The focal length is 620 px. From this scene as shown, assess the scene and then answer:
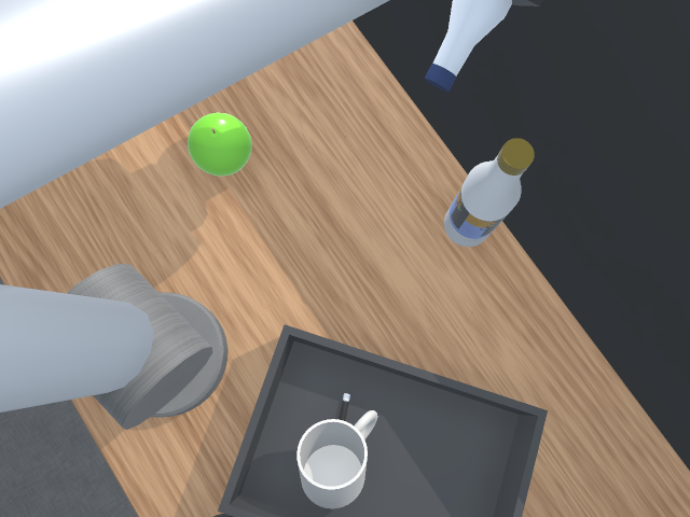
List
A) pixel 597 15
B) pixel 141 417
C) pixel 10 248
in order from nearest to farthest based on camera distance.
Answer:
pixel 141 417
pixel 597 15
pixel 10 248

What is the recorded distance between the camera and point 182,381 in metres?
0.618

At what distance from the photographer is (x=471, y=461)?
27.98 inches

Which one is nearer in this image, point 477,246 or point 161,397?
point 161,397

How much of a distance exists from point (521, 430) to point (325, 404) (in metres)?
0.228

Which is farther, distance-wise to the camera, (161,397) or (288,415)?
(288,415)

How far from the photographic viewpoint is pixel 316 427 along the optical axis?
2.106 ft

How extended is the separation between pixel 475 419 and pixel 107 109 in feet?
1.967

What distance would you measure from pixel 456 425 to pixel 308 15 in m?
0.556

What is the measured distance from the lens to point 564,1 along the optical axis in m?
0.721

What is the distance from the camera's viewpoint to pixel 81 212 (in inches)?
30.64

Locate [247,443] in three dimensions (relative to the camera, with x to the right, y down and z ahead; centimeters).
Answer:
(-10.1, 19.3, 64.5)

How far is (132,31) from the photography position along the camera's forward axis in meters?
0.226

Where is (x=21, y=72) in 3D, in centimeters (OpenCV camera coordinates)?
(-10.6, -6.1, 20.6)

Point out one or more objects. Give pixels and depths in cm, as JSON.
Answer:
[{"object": "bottle", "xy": [488, 194], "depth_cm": 61.5}, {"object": "mug", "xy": [334, 460], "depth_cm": 69.3}]

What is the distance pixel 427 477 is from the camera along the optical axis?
706 mm

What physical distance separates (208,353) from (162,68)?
417mm

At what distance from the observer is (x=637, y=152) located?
0.757 meters
